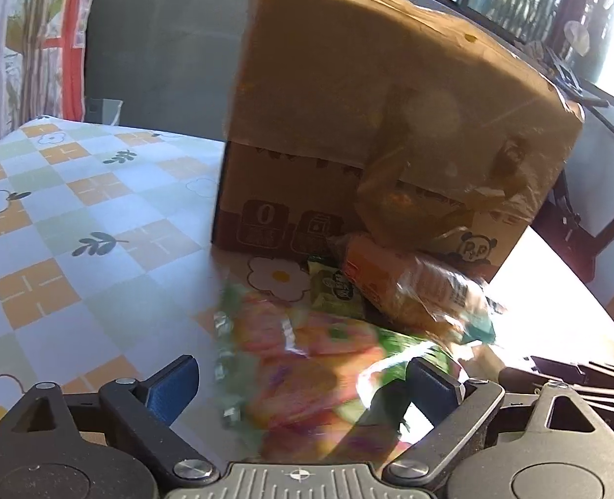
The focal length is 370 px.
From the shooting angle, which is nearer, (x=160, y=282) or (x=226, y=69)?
(x=160, y=282)

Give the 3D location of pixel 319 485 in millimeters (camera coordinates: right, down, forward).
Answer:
(2, 41, 54)

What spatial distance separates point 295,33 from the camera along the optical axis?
20.5 centimetres

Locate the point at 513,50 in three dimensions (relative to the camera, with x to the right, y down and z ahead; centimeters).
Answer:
(105.5, -103.9, 146.6)

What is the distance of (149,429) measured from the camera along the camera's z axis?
0.229 feet

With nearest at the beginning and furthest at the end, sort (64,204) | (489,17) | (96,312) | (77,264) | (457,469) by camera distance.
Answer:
(457,469) → (96,312) → (77,264) → (64,204) → (489,17)

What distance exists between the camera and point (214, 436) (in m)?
0.173

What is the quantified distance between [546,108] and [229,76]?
4.324ft

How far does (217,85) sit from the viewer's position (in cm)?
133.0

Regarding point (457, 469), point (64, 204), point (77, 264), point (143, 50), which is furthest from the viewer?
point (143, 50)

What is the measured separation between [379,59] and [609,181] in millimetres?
1721

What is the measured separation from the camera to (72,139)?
0.399m

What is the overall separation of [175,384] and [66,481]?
2.53 inches

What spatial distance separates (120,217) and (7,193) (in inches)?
5.45

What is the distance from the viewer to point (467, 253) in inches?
12.99

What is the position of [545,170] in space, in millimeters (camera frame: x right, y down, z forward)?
(217, -76, 281)

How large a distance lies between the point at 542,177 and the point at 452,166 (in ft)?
0.338

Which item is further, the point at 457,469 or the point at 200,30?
the point at 200,30

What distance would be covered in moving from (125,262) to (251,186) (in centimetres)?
11.2

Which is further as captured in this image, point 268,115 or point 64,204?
point 64,204

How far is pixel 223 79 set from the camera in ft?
4.332

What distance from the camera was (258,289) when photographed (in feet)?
0.908

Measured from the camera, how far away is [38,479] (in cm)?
4.4
